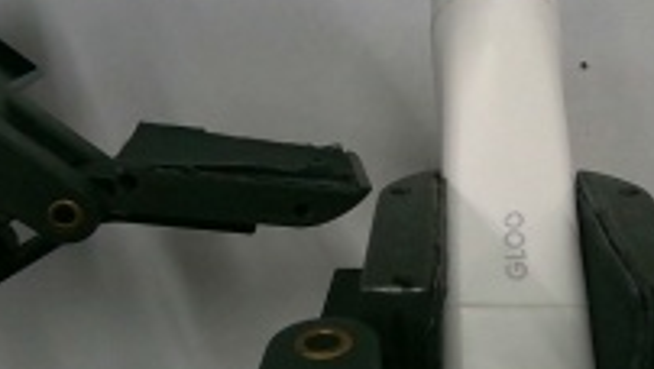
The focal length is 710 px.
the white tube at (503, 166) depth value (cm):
8.4
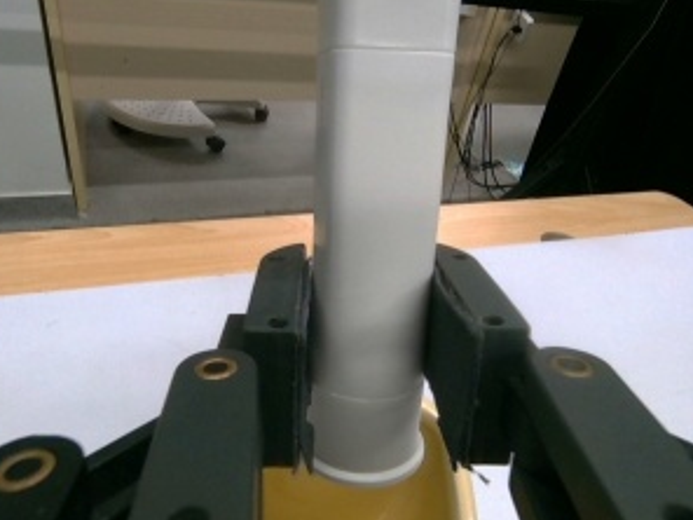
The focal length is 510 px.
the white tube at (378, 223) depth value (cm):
8.6
